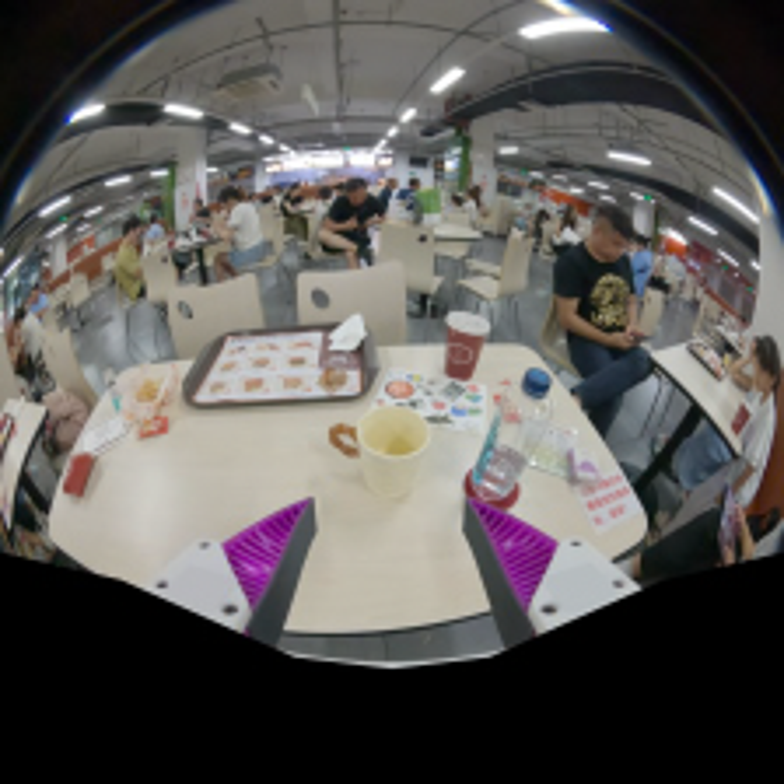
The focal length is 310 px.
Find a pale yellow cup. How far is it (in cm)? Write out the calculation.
Position in the image: (393, 442)
Edge pixels: (365, 416), (414, 475)
Size in the image = sqrt((414 - 365)^2 + (475 - 416)^2) = 77 px
True size: about 10.0 cm
Distance from the camera = focal length * true size / size in the image = 310 * 10.0 / 77 = 40.3 cm
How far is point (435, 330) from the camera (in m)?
2.35
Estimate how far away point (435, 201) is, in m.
2.20
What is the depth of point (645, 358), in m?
0.84
